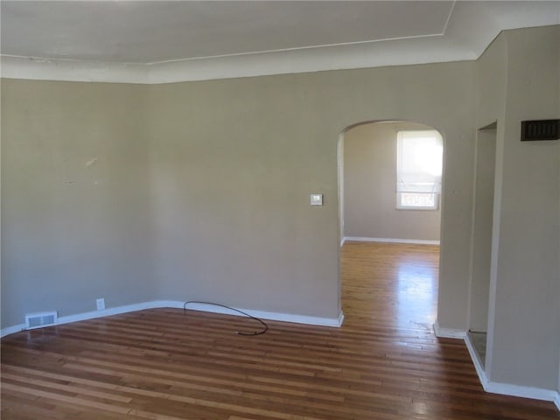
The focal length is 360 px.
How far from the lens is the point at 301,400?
8.02ft

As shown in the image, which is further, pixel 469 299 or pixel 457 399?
pixel 469 299

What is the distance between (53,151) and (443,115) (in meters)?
3.65

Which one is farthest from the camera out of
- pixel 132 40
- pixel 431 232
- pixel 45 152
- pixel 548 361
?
pixel 431 232

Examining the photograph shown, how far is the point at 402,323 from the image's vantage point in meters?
3.57

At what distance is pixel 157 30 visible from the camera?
2.66m

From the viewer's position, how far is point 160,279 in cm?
406

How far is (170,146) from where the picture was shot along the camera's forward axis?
12.5 feet

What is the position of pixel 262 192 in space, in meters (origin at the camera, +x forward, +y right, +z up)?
(3.59, -0.17, 0.17)

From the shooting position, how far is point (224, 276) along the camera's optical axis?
385 cm

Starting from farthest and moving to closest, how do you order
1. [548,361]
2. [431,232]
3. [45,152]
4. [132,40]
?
[431,232]
[45,152]
[132,40]
[548,361]

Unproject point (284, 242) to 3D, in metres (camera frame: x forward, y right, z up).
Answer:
(3.59, 0.05, -0.33)

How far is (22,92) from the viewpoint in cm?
340

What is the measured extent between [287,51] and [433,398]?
2910mm

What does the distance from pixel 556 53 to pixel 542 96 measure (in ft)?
0.83

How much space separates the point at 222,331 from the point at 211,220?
1121 mm

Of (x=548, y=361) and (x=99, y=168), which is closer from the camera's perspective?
(x=548, y=361)

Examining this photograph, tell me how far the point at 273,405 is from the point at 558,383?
1875 mm

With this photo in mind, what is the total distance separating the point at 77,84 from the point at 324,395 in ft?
11.8

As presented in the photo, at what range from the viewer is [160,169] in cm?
386

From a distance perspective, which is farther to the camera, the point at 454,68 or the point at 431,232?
the point at 431,232

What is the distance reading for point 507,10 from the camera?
2158mm

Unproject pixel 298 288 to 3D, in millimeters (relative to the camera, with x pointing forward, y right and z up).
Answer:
(3602, 189, -785)
